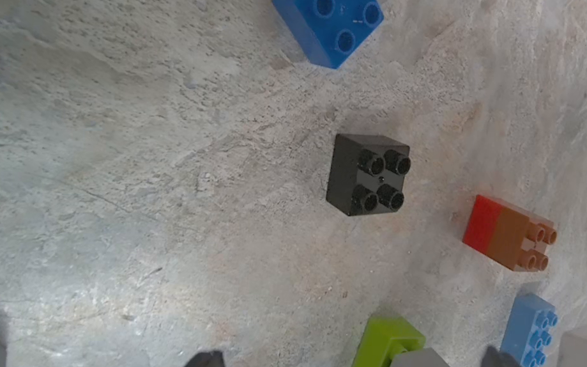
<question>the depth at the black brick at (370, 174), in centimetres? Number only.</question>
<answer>18.8</answer>
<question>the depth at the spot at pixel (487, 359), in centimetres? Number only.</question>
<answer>9.1</answer>
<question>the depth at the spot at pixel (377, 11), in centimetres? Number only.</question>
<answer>16.2</answer>
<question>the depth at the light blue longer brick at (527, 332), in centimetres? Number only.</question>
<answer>31.8</answer>
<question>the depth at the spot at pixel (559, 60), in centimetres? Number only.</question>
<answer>26.6</answer>
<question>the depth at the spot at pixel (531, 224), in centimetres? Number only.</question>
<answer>23.6</answer>
